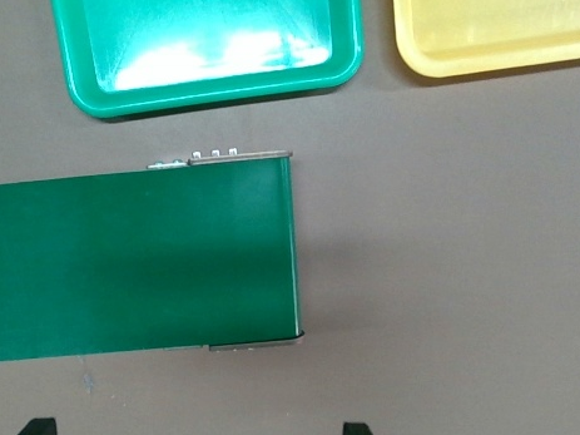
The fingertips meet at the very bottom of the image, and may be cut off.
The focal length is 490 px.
How far from the tips of my gripper is the green tray at (162, 30)? Answer in a sentence.

It measures 37.1 centimeters.

